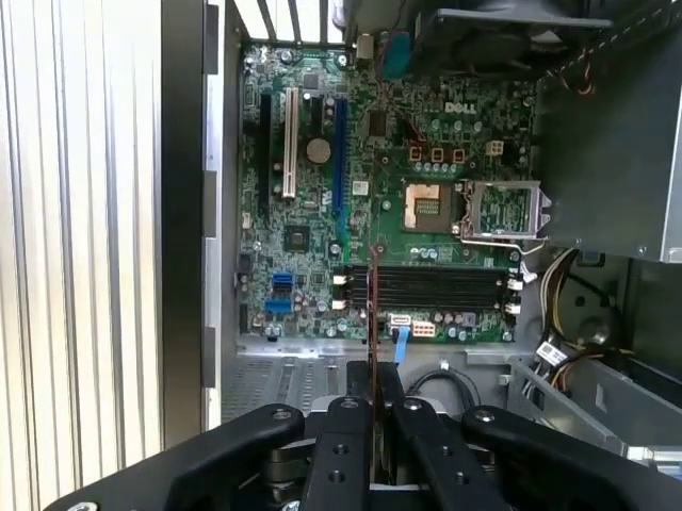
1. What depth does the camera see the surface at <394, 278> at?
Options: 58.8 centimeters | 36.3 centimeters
36.3 centimeters
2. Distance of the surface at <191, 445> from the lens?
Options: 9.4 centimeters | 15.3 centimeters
9.4 centimeters
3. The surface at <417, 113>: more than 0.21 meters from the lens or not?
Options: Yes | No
Yes
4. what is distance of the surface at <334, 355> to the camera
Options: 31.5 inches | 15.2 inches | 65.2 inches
15.2 inches
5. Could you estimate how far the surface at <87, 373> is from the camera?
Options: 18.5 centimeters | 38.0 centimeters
38.0 centimeters
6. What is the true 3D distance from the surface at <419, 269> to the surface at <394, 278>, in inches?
0.9 inches
